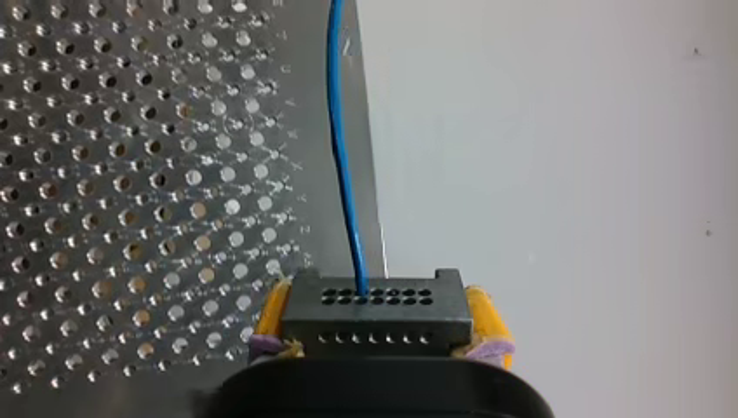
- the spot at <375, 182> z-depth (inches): 13
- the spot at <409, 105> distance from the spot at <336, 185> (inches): 3
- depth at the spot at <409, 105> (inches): 14
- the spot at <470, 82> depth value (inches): 14
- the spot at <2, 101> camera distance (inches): 12
